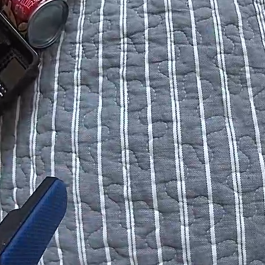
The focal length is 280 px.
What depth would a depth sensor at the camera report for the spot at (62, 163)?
The spot at (62, 163) sits about 0.236 metres away.
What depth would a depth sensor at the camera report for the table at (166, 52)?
The table at (166, 52) sits about 0.234 metres away.
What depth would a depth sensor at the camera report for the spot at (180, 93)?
The spot at (180, 93) sits about 0.227 metres away.
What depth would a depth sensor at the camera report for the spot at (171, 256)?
The spot at (171, 256) sits about 0.207 metres away.
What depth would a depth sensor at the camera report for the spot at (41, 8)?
The spot at (41, 8) sits about 0.216 metres away.
